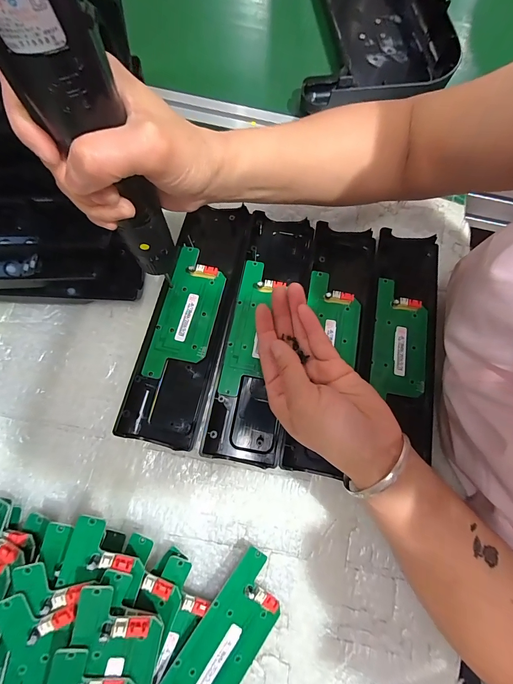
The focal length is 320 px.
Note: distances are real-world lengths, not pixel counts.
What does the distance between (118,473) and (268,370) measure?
16.6cm

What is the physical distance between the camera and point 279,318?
10.14 inches

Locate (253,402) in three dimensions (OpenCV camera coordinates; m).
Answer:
(-0.003, 0.057, 0.300)

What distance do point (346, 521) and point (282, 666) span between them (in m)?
0.116

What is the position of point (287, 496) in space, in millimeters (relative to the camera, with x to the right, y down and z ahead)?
(27, 136, 283)

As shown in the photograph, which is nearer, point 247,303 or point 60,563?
point 60,563

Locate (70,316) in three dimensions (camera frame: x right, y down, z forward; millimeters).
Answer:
(-185, -26, 317)

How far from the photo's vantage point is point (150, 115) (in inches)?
6.28

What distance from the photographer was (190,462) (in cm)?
28.7

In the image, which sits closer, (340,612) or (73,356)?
(340,612)

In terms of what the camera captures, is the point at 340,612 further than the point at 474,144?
Yes

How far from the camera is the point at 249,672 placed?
0.252 m

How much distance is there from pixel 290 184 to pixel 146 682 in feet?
1.201

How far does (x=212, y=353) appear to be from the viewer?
1.000 ft

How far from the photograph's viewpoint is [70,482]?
0.282m

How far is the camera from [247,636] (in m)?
0.252

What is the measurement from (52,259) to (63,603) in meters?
0.252

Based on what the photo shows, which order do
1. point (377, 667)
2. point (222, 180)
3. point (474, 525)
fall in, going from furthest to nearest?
point (377, 667)
point (474, 525)
point (222, 180)

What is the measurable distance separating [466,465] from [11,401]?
404 millimetres

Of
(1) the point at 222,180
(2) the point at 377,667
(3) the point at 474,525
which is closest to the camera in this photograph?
(1) the point at 222,180

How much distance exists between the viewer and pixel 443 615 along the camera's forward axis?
235 mm

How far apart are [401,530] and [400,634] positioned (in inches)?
4.87

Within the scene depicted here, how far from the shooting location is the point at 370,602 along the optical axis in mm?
267
